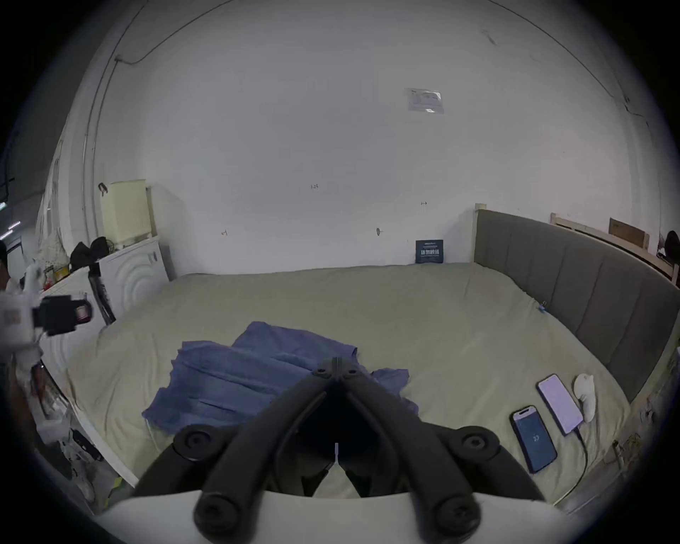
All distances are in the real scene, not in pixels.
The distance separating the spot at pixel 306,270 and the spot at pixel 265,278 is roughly 239 millimetres.
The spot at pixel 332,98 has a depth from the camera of 846 millimetres.
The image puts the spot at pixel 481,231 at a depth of 916 millimetres.
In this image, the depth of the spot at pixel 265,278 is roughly 1070 millimetres.
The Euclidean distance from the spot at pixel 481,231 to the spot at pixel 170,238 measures 2148 millimetres.
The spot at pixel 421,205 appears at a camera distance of 1031 millimetres.
